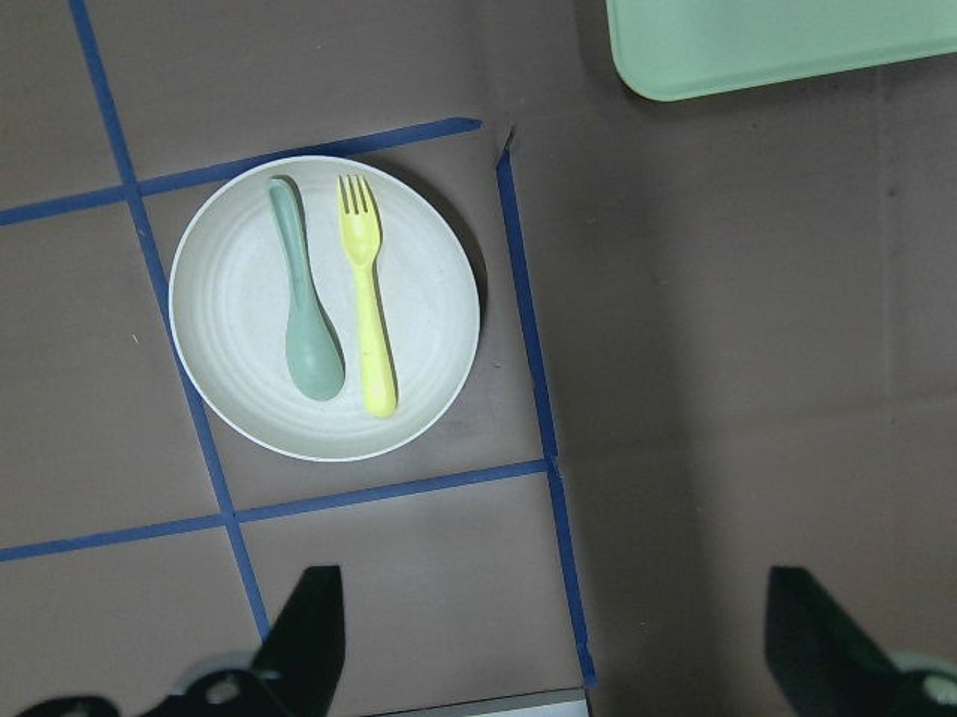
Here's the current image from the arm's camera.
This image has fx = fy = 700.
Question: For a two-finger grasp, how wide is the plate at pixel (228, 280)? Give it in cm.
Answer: 20.1 centimetres

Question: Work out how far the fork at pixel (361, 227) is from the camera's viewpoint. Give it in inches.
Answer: 17.8 inches

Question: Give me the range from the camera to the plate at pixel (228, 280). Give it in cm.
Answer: 47.0 centimetres

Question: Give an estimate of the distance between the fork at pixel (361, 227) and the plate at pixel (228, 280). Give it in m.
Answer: 0.100 metres

